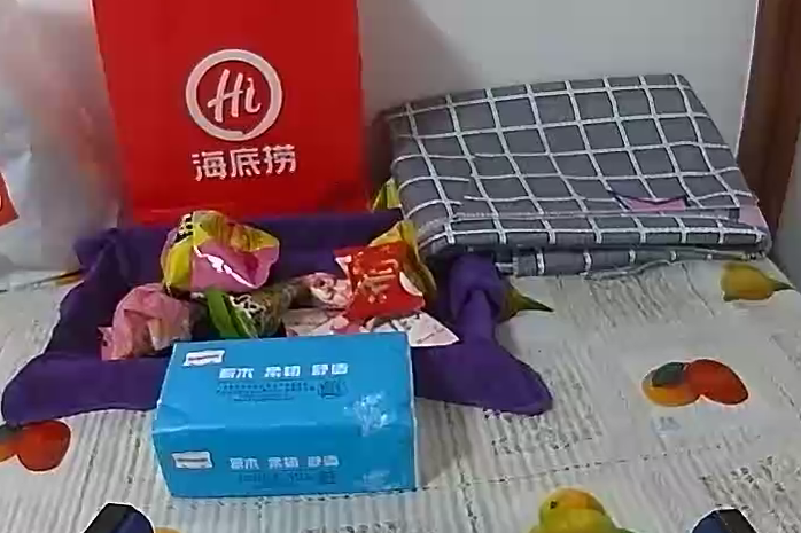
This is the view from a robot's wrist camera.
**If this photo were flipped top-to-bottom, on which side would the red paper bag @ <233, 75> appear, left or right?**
Left.

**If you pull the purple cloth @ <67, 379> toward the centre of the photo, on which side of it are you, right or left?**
Right.

